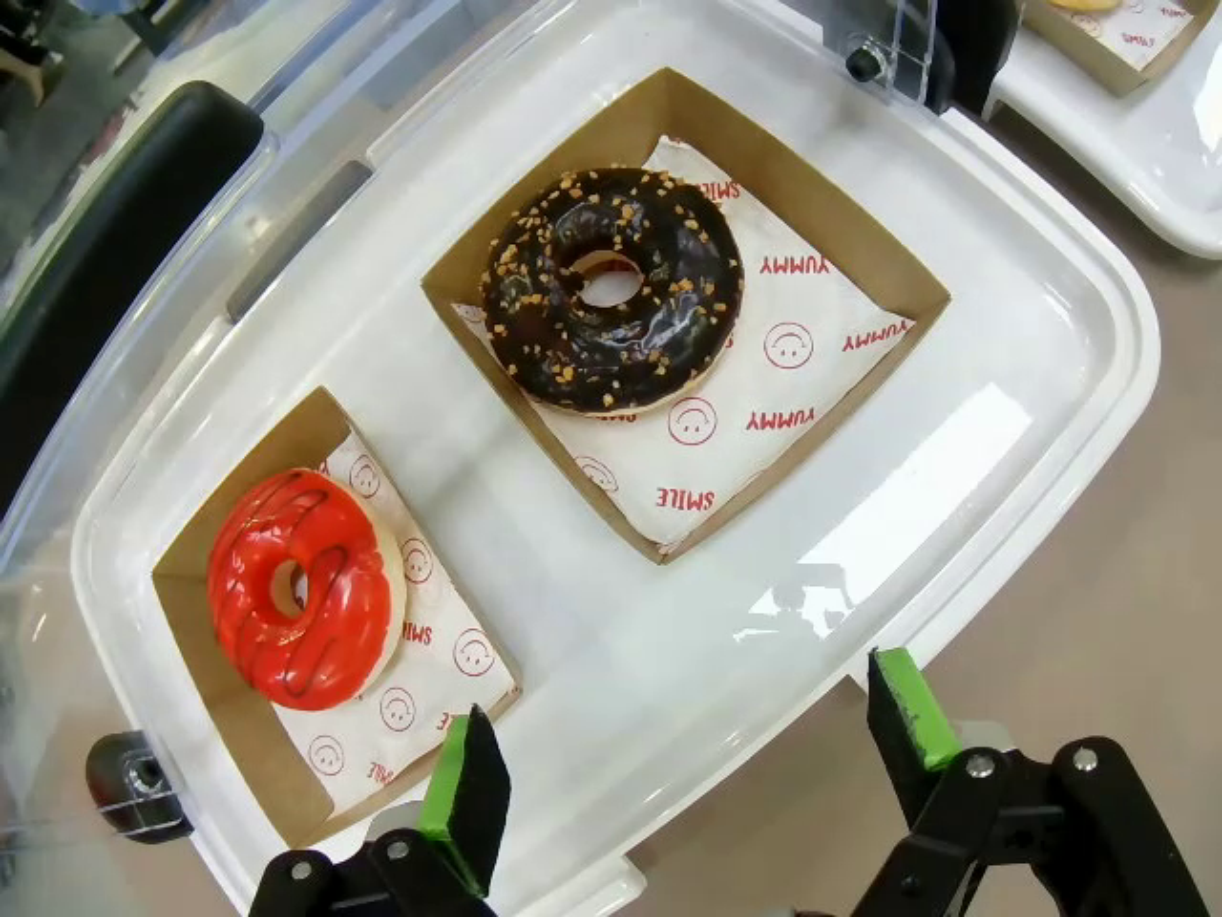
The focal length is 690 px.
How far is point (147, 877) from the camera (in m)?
0.287
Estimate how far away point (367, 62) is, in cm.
28.6
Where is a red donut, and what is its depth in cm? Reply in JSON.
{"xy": [312, 658], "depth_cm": 23.1}
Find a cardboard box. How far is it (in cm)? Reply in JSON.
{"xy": [663, 104], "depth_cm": 24.0}
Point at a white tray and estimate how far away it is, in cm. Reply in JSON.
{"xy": [659, 673], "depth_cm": 23.3}
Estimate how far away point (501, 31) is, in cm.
28.1
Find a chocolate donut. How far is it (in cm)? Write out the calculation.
Pixel: (583, 358)
Opposite edges: (484, 303), (741, 278)
Span in the image = sqrt((741 - 484)**2 + (303 - 278)**2) = 258 px
Actual span ~ 8.8 cm
Depth = focal length * actual span / span in the image = 690 * 8.8 / 258 = 23.5 cm
